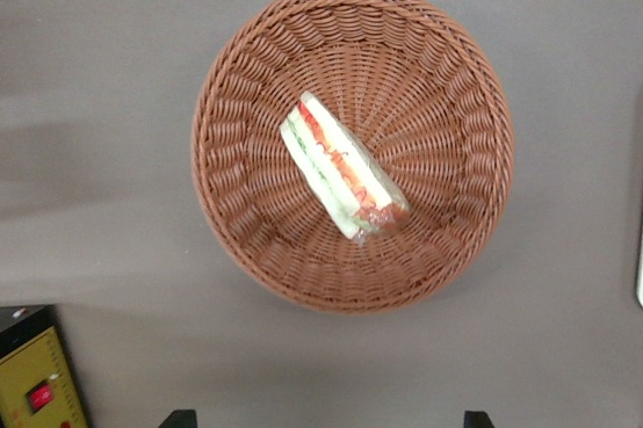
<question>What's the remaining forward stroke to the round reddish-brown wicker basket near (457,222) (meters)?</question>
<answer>0.299</answer>
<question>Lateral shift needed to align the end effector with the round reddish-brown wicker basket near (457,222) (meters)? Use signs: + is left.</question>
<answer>-0.104</answer>
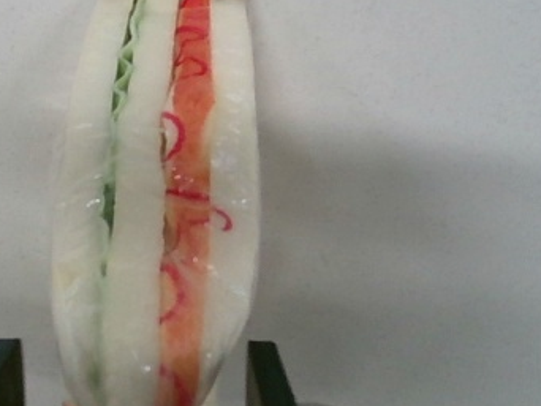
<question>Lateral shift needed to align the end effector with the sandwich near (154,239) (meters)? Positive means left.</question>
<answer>-0.005</answer>
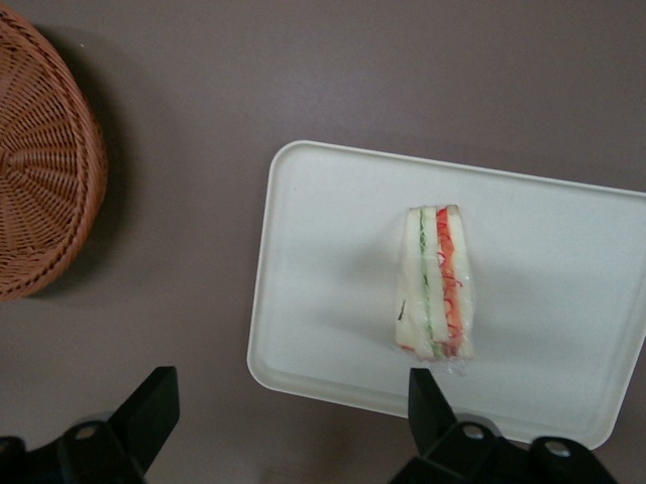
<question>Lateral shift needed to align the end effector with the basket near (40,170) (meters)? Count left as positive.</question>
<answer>+0.285</answer>
